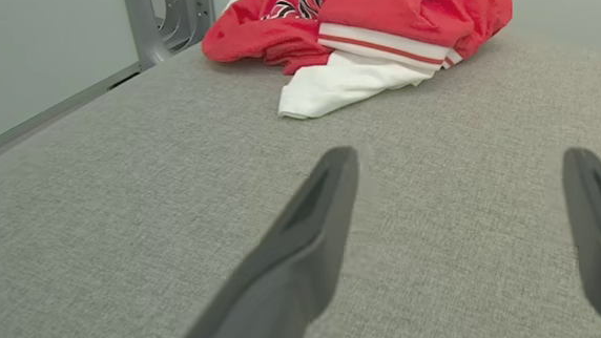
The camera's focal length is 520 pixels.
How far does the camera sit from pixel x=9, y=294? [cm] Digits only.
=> 25.5
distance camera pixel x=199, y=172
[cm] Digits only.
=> 30.3
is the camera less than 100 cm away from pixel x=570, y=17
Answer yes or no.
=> yes
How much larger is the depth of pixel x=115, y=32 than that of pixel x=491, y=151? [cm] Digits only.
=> 59.3
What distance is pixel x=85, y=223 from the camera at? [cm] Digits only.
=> 28.3
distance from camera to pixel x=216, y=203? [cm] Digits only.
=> 28.4
